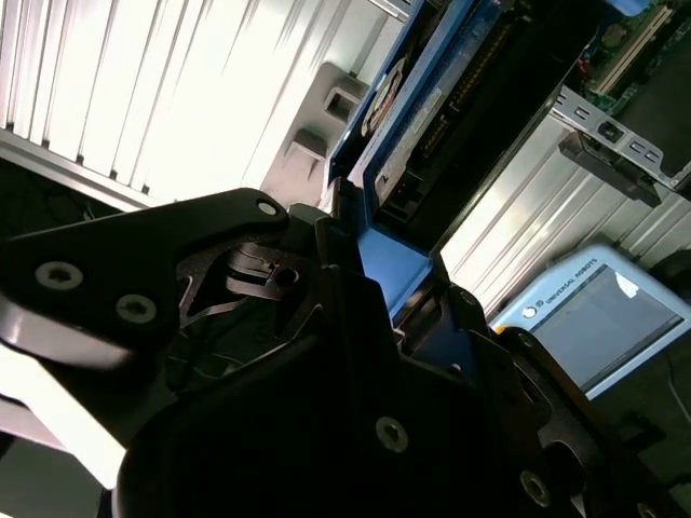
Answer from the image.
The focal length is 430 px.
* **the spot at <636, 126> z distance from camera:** 42 centimeters
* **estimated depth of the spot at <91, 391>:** 6 centimeters
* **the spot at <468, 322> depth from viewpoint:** 12 centimeters
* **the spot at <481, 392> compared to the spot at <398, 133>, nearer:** The spot at <481, 392>
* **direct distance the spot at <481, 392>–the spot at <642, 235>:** 58 centimeters
